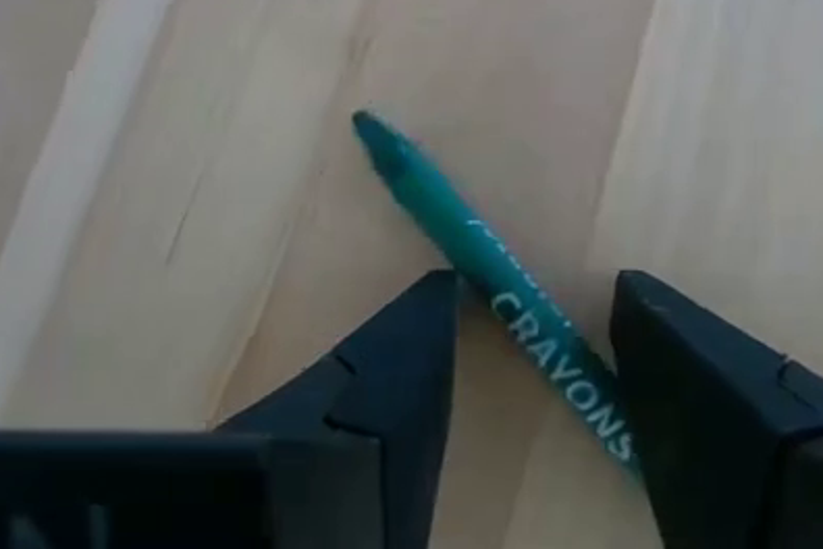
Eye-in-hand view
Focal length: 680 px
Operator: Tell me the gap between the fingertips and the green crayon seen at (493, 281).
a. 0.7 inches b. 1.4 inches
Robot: a
